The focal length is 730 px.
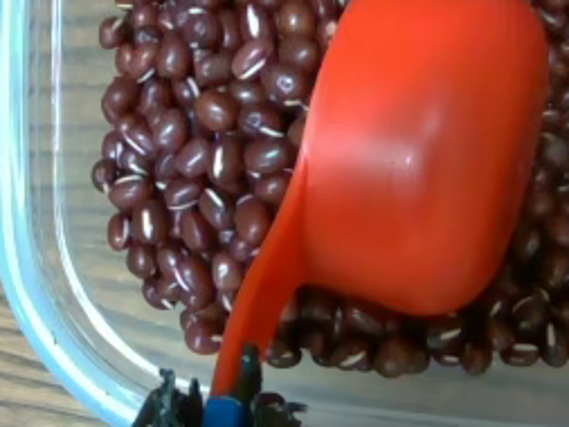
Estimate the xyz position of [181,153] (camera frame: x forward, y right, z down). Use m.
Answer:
(0.137, -0.020, -0.011)

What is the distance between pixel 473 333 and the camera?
0.138 m

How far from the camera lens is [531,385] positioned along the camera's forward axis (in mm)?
180

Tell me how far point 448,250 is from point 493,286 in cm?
2.9

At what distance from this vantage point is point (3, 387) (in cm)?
20.6

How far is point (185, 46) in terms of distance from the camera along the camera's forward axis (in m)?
0.137

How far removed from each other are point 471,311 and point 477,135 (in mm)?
42

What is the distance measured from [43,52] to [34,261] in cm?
3.5

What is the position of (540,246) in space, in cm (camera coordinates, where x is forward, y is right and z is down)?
(13.5, 4.6, 0.6)

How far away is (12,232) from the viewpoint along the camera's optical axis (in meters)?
0.119

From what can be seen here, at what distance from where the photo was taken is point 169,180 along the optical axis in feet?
0.457

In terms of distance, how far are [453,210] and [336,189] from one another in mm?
17

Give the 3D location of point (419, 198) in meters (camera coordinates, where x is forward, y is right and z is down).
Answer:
(0.108, 0.019, -0.002)

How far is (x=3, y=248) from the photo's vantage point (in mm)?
119

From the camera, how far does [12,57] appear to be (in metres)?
0.116

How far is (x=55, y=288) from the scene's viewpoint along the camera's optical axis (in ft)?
0.400
